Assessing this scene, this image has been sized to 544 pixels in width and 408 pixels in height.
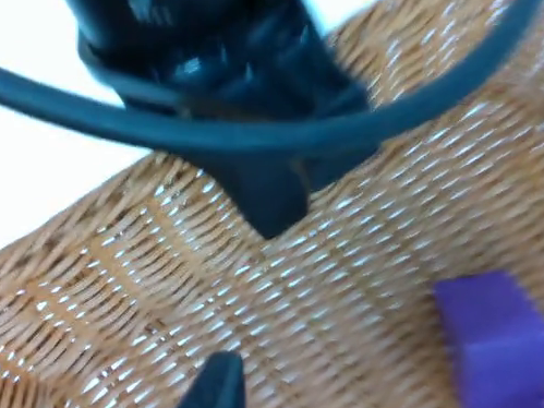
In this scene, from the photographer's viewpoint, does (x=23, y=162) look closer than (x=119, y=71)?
No

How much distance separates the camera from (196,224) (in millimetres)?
279

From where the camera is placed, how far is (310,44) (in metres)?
0.169

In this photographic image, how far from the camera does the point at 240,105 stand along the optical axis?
164 millimetres

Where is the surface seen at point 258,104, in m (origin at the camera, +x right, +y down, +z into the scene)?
(-0.003, -0.025, 0.164)

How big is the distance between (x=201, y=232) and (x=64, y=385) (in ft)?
0.296

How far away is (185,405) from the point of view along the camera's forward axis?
94mm

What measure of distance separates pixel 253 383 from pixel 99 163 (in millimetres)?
228

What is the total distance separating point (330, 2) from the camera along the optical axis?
0.419 m

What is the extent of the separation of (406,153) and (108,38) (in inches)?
6.97

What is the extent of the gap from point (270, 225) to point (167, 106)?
91 mm

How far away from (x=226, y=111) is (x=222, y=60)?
0.014m

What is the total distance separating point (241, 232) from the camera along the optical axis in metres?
0.288

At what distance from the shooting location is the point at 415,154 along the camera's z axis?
0.309 m

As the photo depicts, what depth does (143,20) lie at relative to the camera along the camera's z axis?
0.160 m

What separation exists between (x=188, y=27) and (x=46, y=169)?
315 mm

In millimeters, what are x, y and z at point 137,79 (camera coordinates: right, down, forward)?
(-34, -32, 170)

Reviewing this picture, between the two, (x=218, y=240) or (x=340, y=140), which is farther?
(x=218, y=240)

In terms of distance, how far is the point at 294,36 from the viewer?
16.9 cm

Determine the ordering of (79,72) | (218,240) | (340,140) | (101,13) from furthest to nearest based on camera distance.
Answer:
1. (79,72)
2. (218,240)
3. (101,13)
4. (340,140)

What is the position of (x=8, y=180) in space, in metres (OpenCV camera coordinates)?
(-0.175, -0.015, 0.445)

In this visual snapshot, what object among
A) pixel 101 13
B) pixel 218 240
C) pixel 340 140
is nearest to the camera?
pixel 340 140

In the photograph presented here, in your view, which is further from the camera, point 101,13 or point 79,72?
point 79,72
